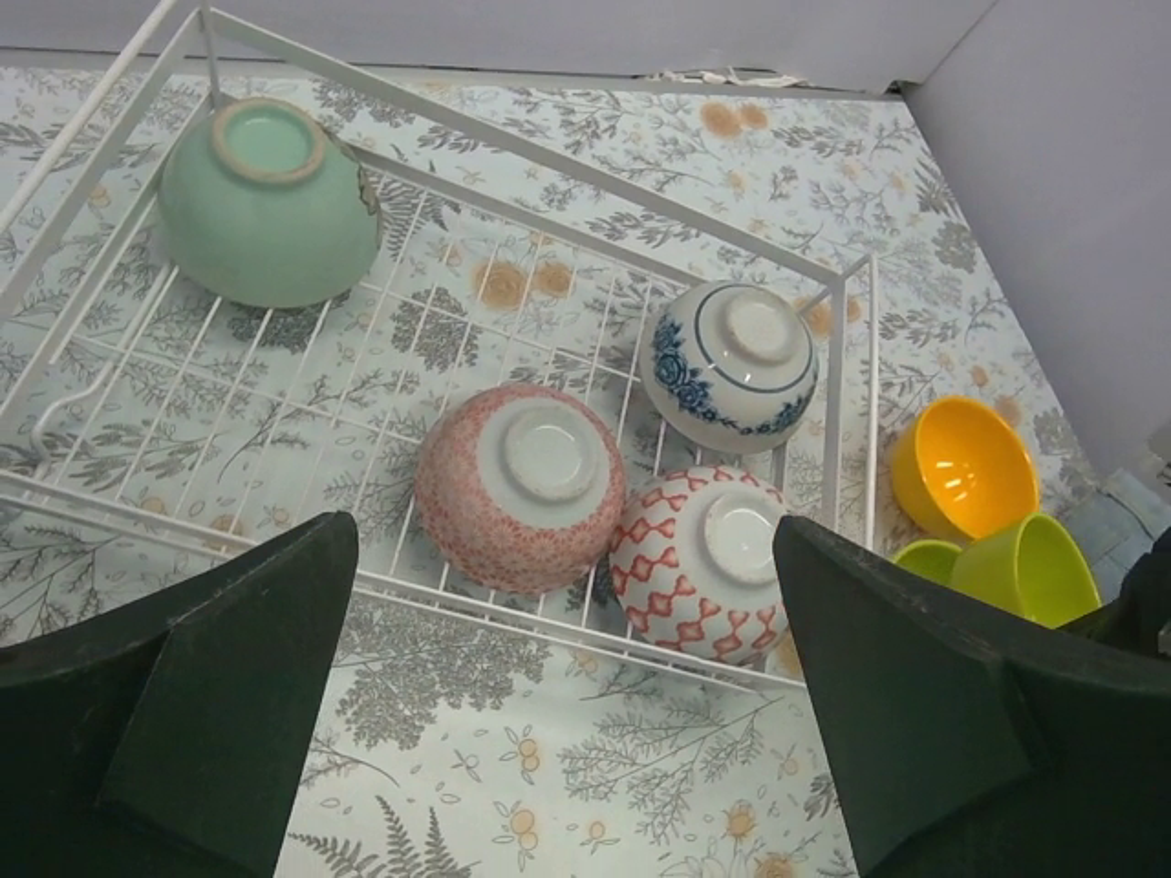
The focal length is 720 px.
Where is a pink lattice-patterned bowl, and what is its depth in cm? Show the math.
Pixel: (698, 586)
Opposite edges: (697, 467), (697, 655)
Span in the image = 655 - 467 = 188 px
Actual span ≈ 9.9 cm
Depth = focal length * actual span / span in the image = 720 * 9.9 / 188 = 37.9 cm
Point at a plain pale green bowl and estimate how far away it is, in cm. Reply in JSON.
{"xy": [269, 214], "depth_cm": 35.4}
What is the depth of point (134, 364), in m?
0.40
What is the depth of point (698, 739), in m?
0.43
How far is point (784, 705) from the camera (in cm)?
45.4
